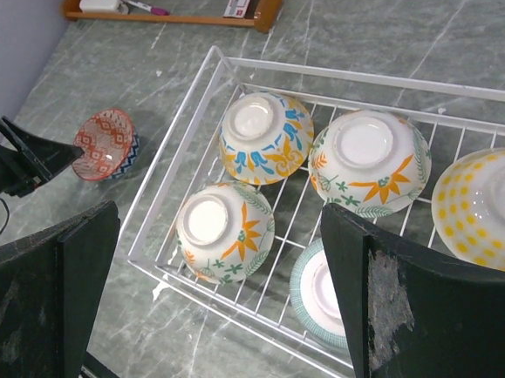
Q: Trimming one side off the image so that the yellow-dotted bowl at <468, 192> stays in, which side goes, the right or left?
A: Left.
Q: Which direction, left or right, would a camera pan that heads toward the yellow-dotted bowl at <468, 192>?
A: Right.
